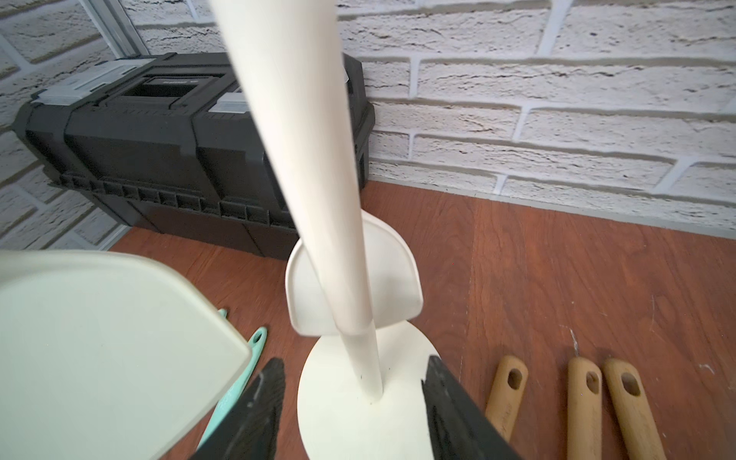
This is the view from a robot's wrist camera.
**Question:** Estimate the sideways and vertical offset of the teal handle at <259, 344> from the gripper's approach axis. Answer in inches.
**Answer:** left 4.0in / down 5.3in

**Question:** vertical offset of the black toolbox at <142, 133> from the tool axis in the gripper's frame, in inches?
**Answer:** up 2.0in

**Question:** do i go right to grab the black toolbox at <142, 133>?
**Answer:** no

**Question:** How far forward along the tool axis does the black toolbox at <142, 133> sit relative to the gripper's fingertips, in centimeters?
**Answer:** roughly 19.6cm

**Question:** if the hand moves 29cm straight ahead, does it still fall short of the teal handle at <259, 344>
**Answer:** no

